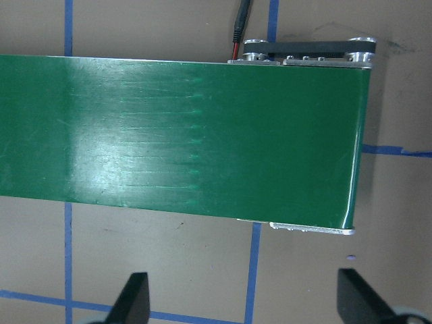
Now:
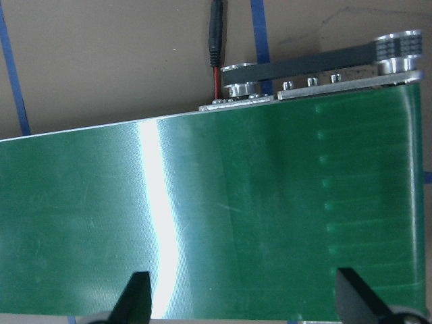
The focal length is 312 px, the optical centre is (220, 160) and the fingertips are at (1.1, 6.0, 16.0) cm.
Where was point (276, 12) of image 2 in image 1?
[286, 14]
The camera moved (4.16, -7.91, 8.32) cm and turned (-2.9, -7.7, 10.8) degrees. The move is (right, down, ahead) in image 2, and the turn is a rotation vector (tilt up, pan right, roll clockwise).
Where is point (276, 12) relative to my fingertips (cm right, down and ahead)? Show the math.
In image 1: (286, 14)
Lens distortion: small
Without the rotation = (286, 14) rotated by (2.9, 7.7, -10.8) degrees = (301, -25)
Shift in y = -25 − 12 = -37 px
Pixels from centre = -25 − 160 = -185 px
Depth = (focal length × move down − pixels from centre × move ahead) / shift = (312 × (-7.91) − (-185) × 8.32) / (-37) = (-2467.92 − (-1539.2)) / (-37) = -928.72 / (-37) = 25.1 cm
Right of the camera = (x − centre x) × depth / focal length = (276 − 220) × 25.1 / 312 = 4.5 cm
Down from the camera = (y − centre y) × depth / focal length = (12 − 160) × 25.1 / 312 = -11.9 cm
From the fingertips = (right, down, depth) − fingertips = (4.5, -11.9, 25.1) − (1.1, 6.0, 16.0) = (3.4, -17.9, 9.1) cm
Between the fingers? no
